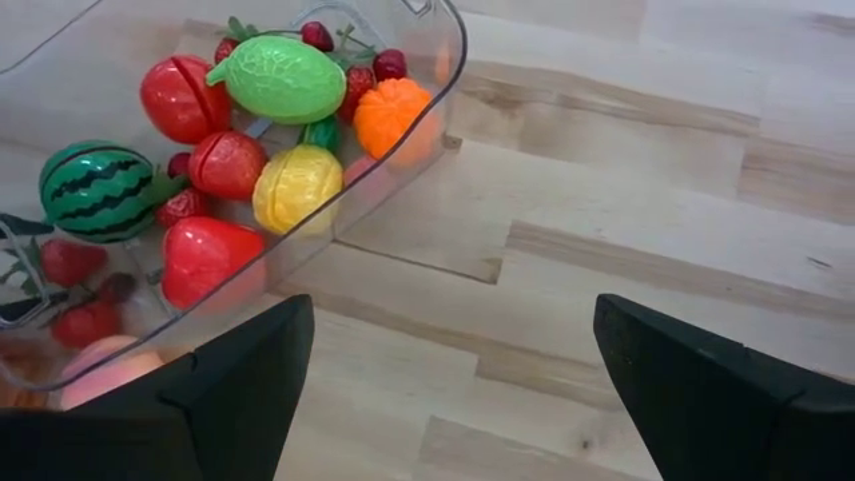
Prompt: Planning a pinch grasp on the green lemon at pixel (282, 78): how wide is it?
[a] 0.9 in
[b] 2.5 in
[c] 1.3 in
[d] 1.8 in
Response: b

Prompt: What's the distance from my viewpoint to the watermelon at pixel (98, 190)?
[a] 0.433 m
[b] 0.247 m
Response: b

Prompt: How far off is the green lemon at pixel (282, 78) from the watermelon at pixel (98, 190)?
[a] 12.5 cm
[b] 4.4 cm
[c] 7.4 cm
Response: a

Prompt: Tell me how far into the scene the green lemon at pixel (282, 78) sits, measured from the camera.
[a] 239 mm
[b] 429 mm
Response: a

